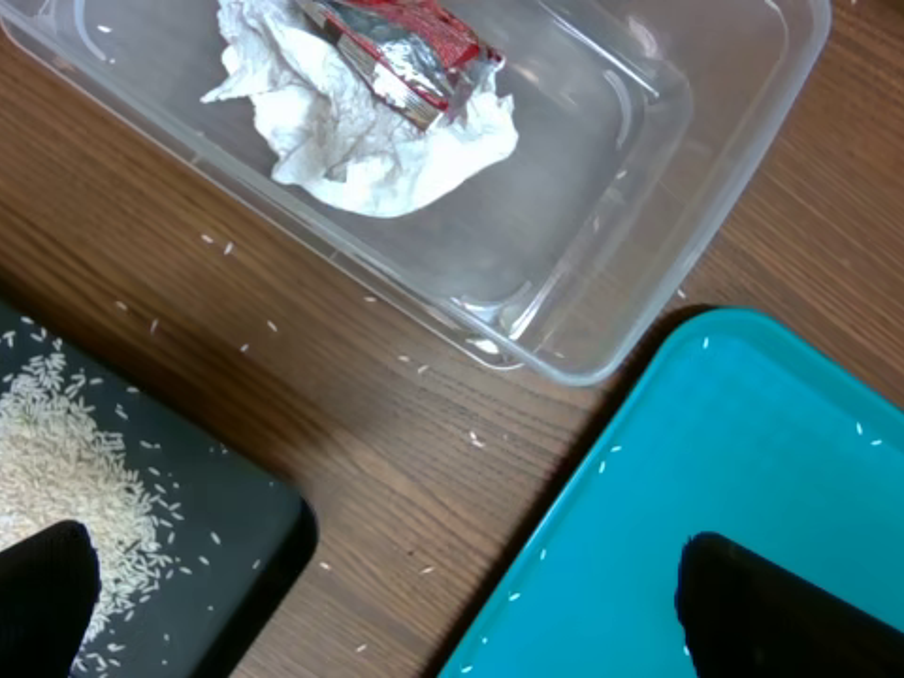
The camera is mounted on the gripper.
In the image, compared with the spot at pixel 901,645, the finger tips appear higher.
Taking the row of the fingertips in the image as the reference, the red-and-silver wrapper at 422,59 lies above it.
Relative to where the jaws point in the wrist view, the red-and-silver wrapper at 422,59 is 6.5 centimeters up.
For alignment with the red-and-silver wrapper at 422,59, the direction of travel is right.
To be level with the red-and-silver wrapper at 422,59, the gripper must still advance 22.3 centimeters.
